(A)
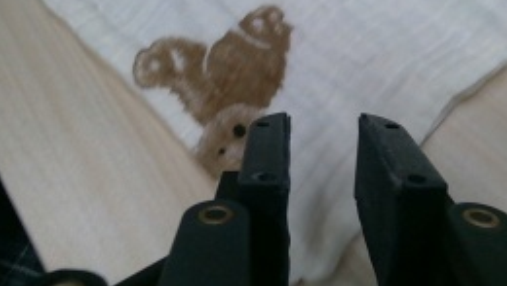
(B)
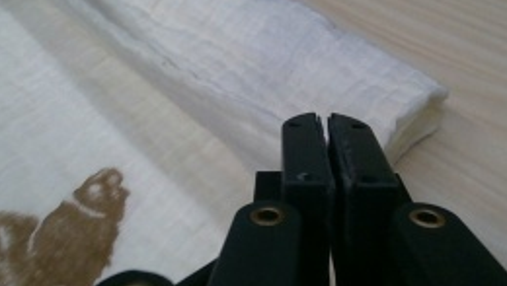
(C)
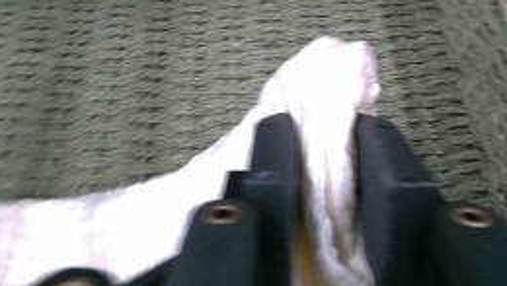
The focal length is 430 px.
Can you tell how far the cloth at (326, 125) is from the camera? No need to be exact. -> approx. 9 centimetres
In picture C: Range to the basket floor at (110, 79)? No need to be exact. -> approx. 26 centimetres
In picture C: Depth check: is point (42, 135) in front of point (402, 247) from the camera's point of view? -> no
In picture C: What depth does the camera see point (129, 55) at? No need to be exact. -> approx. 27 centimetres
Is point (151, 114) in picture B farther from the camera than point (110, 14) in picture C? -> no
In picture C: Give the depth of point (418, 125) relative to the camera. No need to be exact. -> approx. 24 centimetres
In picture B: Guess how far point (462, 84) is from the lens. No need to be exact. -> approx. 18 centimetres
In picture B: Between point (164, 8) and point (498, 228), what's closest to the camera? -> point (498, 228)
